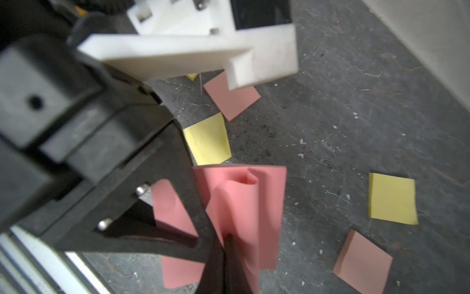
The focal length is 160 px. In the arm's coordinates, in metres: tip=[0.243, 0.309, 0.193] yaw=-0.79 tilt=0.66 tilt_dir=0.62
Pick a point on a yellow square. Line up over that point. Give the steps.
Yellow square: at (392, 203)
Spot straight below the gripper: (213, 201)
Gap right in the picture ≈ 0.329 m
Gap up in the picture ≈ -0.005 m
Picture right, in the arm's axes = (cos(yaw), sin(yaw)) = (cos(-0.79), sin(-0.79)) = (0.704, -0.710)
Picture up, in the arm's axes = (-sin(yaw), cos(yaw)) = (0.710, 0.704)
Move = gap right · picture right + gap up · picture up = 0.329 · (0.704, -0.710) + (-0.005) · (0.710, 0.704) = (0.228, -0.237) m
New position = tip + move = (0.243, 0.309) + (0.228, -0.237) = (0.471, 0.072) m
Distance to move = √(0.228² + (-0.237)²) = 0.329 m
Lined up to begin with (within 0.02 m)? 0.329 ≥ 0.02, so no
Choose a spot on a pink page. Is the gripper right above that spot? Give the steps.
Pink page: at (221, 96)
Spot straight below the gripper: (213, 201)
Gap right in the picture ≈ 0.009 m
Gap up in the picture ≈ 0.170 m
Picture right, in the arm's axes = (cos(yaw), sin(yaw)) = (cos(-0.79), sin(-0.79)) = (0.704, -0.710)
Picture up, in the arm's axes = (-sin(yaw), cos(yaw)) = (0.710, 0.704)
Move = gap right · picture right + gap up · picture up = 0.009 · (0.704, -0.710) + 0.170 · (0.710, 0.704) = (0.127, 0.113) m
New position = tip + move = (0.243, 0.309) + (0.127, 0.113) = (0.370, 0.422) m
Distance to move = √(0.127² + 0.113²) = 0.170 m
Lined up (within 0.02 m)? 0.170 ≥ 0.02, so no
